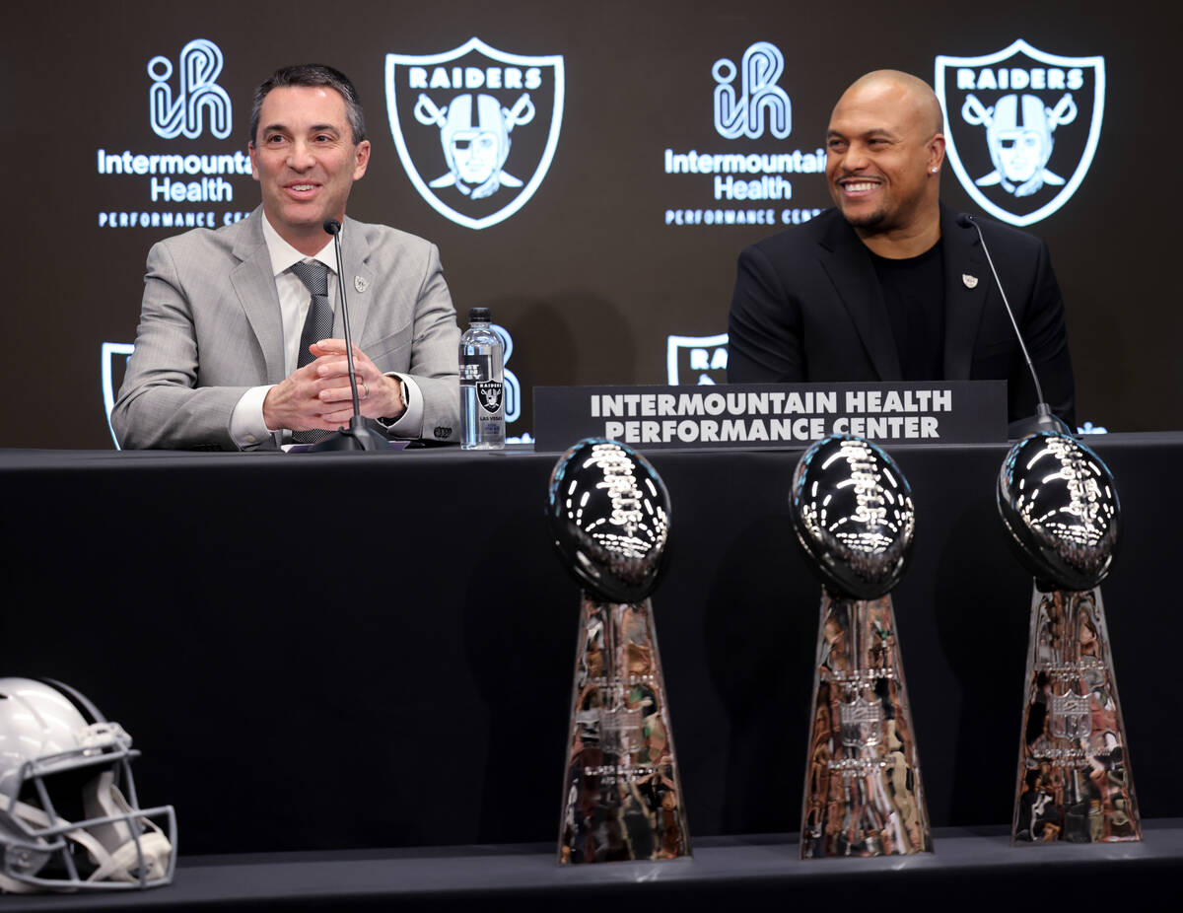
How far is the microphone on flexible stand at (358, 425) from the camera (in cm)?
791.1
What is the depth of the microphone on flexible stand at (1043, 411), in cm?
783.8
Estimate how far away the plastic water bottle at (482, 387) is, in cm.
825.8
